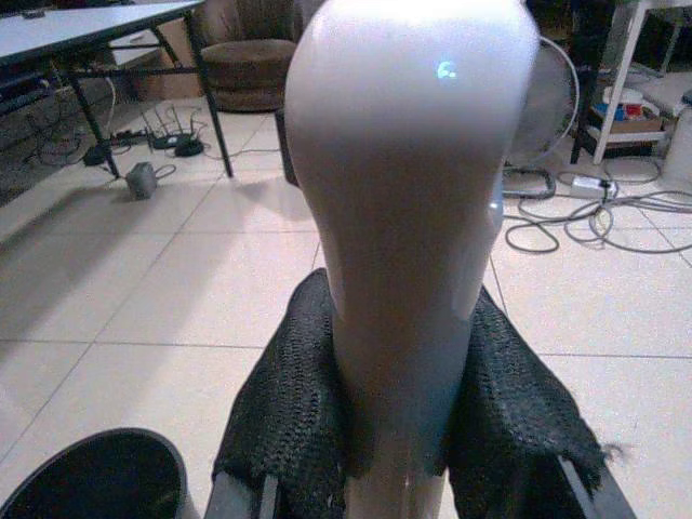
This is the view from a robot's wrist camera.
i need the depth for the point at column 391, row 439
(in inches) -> Estimated at 2.5 in.
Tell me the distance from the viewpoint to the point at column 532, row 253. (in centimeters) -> 121.6 cm or so.
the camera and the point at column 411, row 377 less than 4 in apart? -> Yes
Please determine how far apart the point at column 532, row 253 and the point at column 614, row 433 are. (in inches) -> That's roughly 21.0 in.
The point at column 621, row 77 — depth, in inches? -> It's 56.0 in away.
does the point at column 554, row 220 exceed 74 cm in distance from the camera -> Yes
